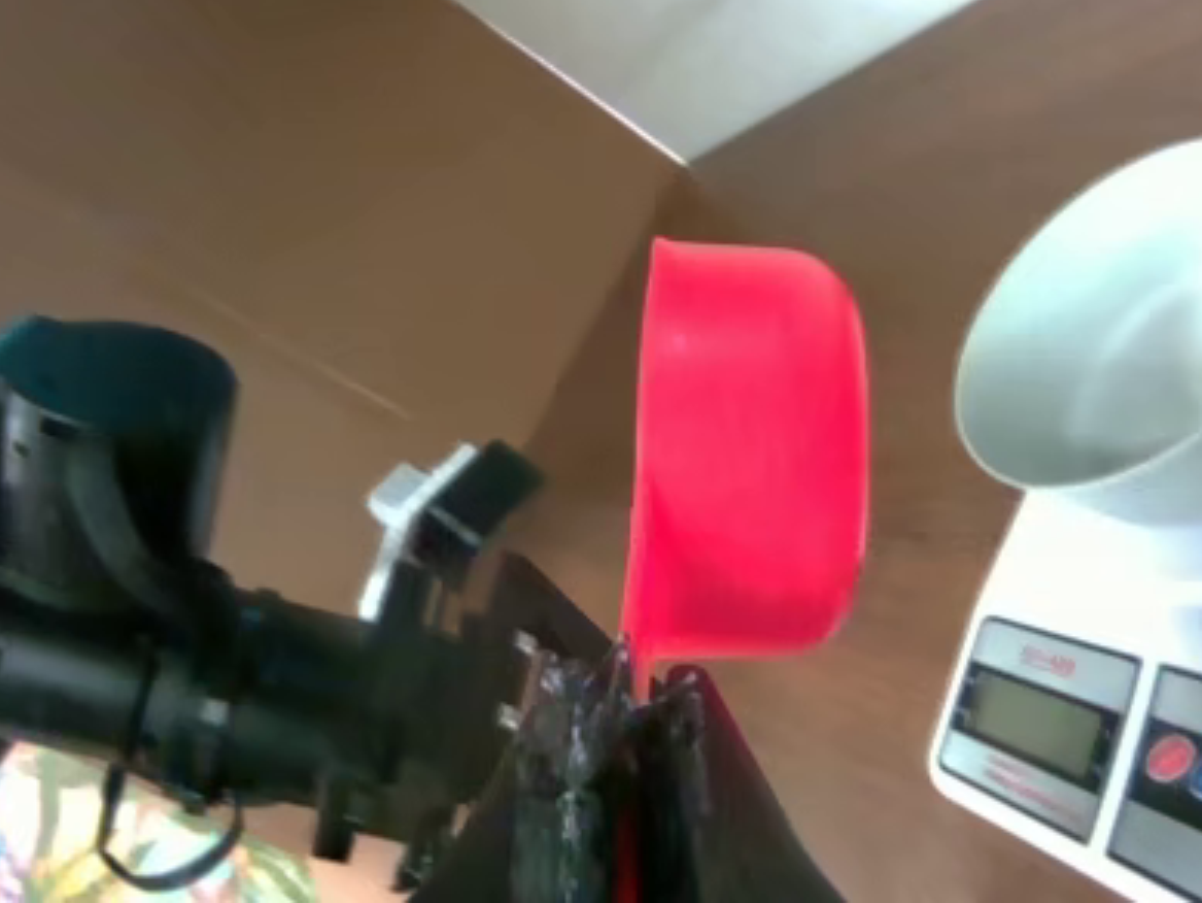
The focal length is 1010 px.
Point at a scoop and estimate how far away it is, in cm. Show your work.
Pixel: (749, 527)
Edges: (636, 456), (868, 470)
Size in the image = sqrt((868 - 636)^2 + (470 - 456)^2) = 232 px
Actual size ≈ 2.7 cm
Depth = focal length * actual size / size in the image = 1010 * 2.7 / 232 = 11.8 cm
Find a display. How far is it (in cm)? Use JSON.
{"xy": [1036, 722], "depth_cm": 31.8}
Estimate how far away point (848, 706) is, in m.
0.42
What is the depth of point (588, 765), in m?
0.07
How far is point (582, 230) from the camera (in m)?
1.12
